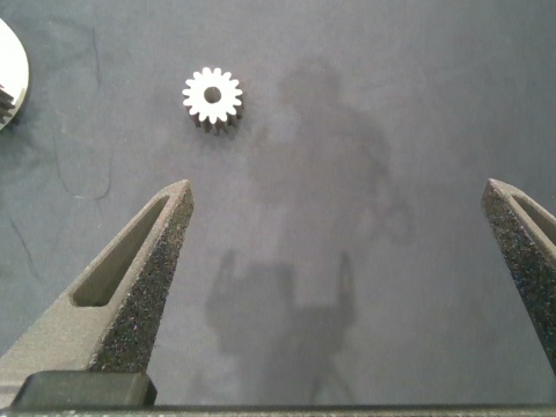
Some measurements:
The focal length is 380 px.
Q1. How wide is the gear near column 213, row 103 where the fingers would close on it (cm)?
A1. 5.0 centimeters

